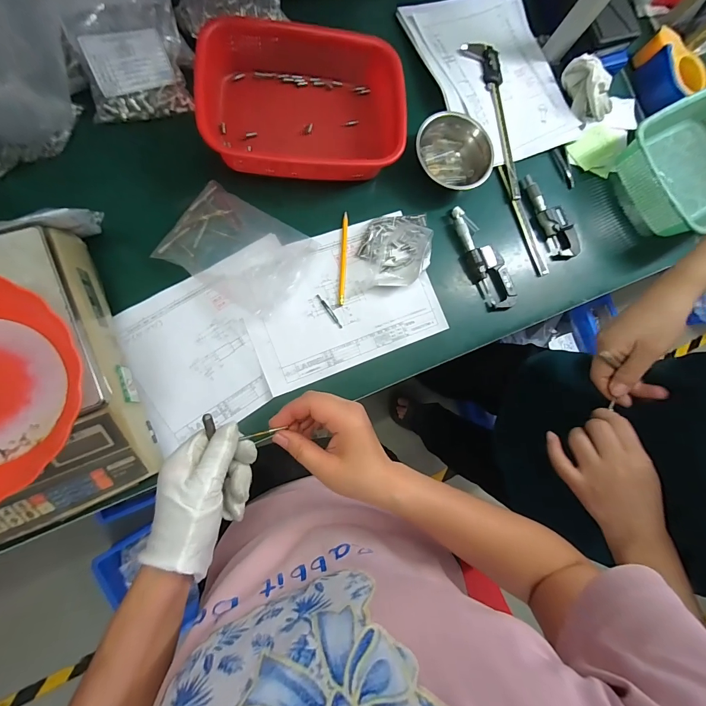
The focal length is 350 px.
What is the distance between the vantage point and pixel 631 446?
0.329m

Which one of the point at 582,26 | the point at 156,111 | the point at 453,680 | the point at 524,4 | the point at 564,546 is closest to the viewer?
the point at 453,680

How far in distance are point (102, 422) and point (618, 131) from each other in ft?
3.094

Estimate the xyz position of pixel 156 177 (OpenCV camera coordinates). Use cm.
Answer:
(-29.5, -26.3, 52.5)

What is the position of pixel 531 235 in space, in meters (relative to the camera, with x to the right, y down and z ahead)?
(0.305, -0.201, 0.596)

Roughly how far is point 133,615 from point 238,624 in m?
0.073

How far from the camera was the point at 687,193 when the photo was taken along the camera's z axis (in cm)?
66.7

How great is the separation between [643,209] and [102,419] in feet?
2.860

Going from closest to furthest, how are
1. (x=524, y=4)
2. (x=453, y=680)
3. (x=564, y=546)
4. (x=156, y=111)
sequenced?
(x=453, y=680), (x=564, y=546), (x=156, y=111), (x=524, y=4)

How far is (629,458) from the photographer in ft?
1.069

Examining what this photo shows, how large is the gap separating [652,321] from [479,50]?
546 millimetres

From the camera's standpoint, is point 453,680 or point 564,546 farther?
point 564,546

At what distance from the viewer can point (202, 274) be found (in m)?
0.499

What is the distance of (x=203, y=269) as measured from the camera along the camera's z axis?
19.71 inches

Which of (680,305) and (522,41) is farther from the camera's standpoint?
(522,41)

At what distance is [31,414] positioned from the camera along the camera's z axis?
0.348m

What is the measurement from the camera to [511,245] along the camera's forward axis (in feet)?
1.963

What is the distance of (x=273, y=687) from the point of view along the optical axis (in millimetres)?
178

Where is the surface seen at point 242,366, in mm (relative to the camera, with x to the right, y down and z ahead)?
(-159, 20, 504)

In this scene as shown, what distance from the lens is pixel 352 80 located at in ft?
1.860

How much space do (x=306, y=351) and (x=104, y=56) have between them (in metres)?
0.467

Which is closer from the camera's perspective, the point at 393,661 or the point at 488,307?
the point at 393,661

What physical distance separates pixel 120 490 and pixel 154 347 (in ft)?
0.604
